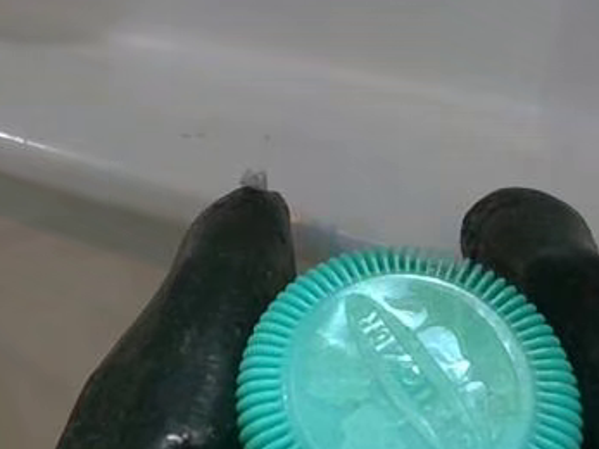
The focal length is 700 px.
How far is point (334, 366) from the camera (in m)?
0.064
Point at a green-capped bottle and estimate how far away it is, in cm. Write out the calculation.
Location: (409, 422)
Opposite edges: (240, 426), (580, 426)
Apparent size = 580 - 240 = 340 px
Physical size: about 3.0 cm
Distance from the camera = focal length * physical size / apparent size = 700 * 3.0 / 340 = 6.2 cm
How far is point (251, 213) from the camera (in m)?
0.084
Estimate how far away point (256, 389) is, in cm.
6.2
